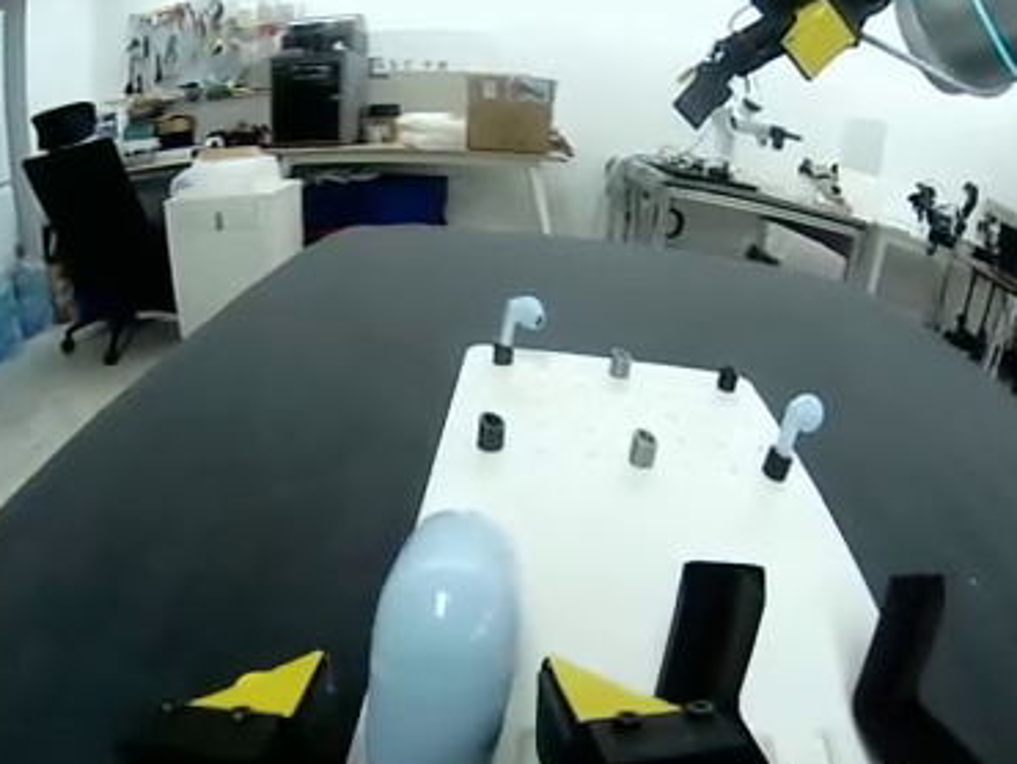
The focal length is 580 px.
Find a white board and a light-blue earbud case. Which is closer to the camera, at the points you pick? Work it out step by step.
White board: at (625, 523), depth ≈ 18.9 cm
Light-blue earbud case: at (438, 660), depth ≈ 8.1 cm
Comparison: 8.1 < 18.9
Closer: light-blue earbud case
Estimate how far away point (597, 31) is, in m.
2.27
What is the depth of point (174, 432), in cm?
24.9
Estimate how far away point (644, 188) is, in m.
2.14
